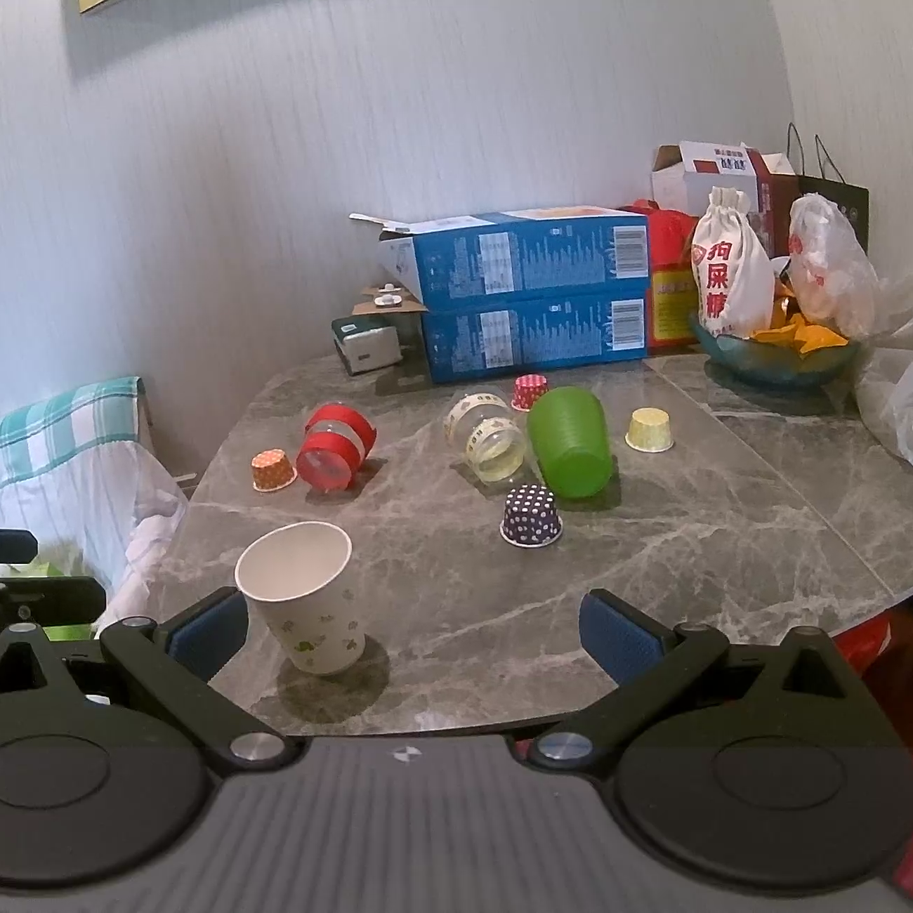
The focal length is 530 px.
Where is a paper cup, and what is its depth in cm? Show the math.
Position in the image: (293, 575)
Edge pixels: (288, 526), (309, 672)
Apparent size = sqrt((309 - 288)^2 + (672 - 526)^2) = 148 px
Physical size: about 9.4 cm
Depth = focal length * physical size / apparent size = 530 * 9.4 / 148 = 33.7 cm
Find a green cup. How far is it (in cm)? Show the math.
Position in the image: (567, 426)
Edge pixels: (533, 449), (607, 437)
Apparent size = sqrt((607 - 533)^2 + (449 - 437)^2) = 75 px
Physical size: about 6.4 cm
Depth = focal length * physical size / apparent size = 530 * 6.4 / 75 = 45.2 cm
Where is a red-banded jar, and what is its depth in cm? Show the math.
Position in the image: (340, 439)
Edge pixels: (310, 485), (354, 410)
Apparent size = sqrt((354 - 310)^2 + (485 - 410)^2) = 87 px
Physical size: about 8.5 cm
Depth = focal length * physical size / apparent size = 530 * 8.5 / 87 = 51.8 cm
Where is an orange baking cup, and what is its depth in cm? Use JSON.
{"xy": [274, 473], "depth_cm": 53.0}
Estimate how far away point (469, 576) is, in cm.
37.5
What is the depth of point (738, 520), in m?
0.364
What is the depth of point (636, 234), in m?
0.599
